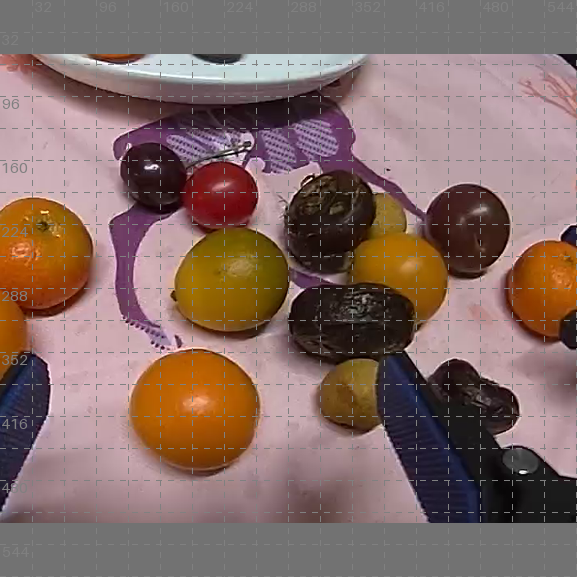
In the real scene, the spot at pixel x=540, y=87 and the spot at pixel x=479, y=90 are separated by 7.7 centimeters, point to point.
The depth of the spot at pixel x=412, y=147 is 28.1 centimeters.
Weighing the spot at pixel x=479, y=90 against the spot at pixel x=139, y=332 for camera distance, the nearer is the spot at pixel x=139, y=332.
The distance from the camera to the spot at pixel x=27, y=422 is 9.6 centimeters.
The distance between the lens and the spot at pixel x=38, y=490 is 13.5 centimeters.
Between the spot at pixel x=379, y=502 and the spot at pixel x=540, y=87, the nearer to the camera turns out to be the spot at pixel x=379, y=502.
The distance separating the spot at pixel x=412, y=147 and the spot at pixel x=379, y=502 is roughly 20.0 centimeters.
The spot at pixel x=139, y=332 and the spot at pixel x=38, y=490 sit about 6.8 centimeters from each other.
